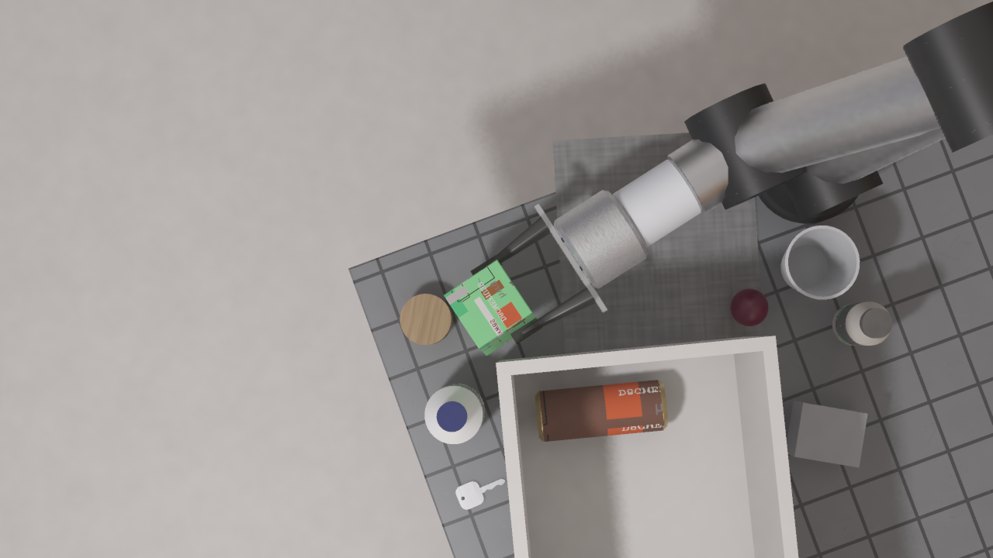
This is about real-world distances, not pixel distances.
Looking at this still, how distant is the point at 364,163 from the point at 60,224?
1.474 feet

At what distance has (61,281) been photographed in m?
2.338

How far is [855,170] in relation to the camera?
1529mm

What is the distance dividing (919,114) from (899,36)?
3.359 feet

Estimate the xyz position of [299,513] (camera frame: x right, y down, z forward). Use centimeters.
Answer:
(-28.2, 33.6, 231.7)

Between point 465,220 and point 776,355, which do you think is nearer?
point 776,355

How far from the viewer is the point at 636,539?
1.706 m

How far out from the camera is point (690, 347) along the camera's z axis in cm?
149.7

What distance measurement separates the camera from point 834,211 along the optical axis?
1684 mm

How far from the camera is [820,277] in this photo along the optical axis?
1714 millimetres

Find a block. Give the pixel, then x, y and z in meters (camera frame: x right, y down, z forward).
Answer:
(826, 434), at (0.337, 0.159, 1.650)

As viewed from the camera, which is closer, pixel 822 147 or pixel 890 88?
pixel 890 88

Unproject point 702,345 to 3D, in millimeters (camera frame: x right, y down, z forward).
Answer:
(191, 61, 1496)

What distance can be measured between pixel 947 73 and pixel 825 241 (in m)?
0.400

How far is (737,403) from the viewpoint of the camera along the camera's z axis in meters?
1.710

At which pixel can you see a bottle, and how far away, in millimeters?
[862, 324], 1597 millimeters

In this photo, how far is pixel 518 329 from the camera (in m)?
1.600

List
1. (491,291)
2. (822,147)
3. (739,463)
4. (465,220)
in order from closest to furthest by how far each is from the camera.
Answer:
(822,147) < (491,291) < (739,463) < (465,220)

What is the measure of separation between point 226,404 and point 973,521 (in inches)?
42.88
